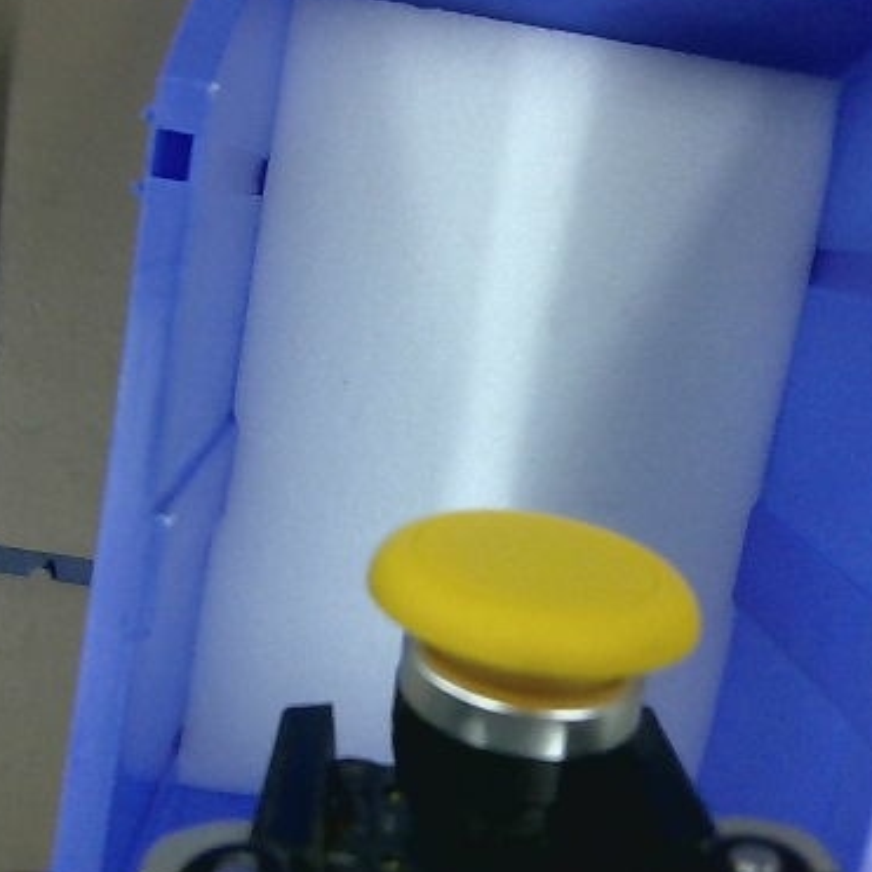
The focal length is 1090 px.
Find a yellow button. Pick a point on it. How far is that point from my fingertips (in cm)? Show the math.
Where the fingertips would meet: pixel (466, 772), depth ≈ 16.0 cm
Yellow button: pixel (546, 600), depth ≈ 14.2 cm
Forward = object depth - fingertip depth = 14.2 - 16.0 = -1.8 cm
Right of the fingertips ≈ 0.9 cm
Down from the fingertips ≈ -2.9 cm
Total distance = sqrt(forward^2 + right^2 + down^2) = sqrt((-1.8)^2 + 0.9^2 + (-2.9)^2) = 3.5 cm
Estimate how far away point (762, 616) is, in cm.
34.0
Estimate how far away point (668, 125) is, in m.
0.339
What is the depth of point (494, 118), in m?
0.339
